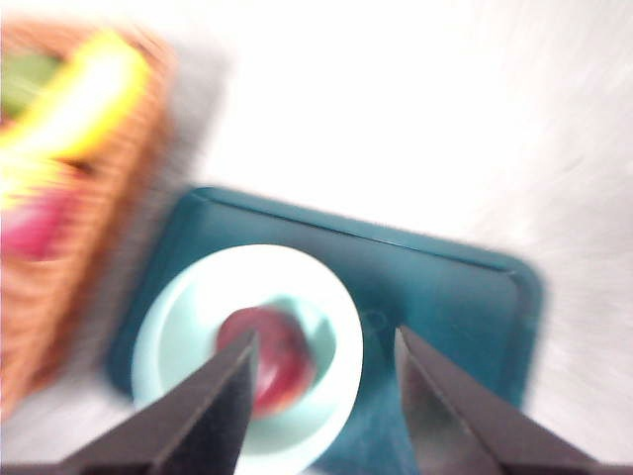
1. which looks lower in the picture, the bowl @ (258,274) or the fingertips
the fingertips
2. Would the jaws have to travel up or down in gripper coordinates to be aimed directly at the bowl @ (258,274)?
down
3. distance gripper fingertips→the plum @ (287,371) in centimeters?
approximately 12.6 centimeters
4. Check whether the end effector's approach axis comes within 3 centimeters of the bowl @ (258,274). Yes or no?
no
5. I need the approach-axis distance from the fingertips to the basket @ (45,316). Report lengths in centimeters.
approximately 13.1 centimeters
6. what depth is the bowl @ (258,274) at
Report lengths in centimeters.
approximately 27.4 centimeters
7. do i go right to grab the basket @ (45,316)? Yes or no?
no
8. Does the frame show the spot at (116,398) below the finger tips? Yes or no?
yes
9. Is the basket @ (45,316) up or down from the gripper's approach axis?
down
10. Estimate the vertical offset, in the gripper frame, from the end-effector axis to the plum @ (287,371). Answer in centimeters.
down: 8.2 centimeters
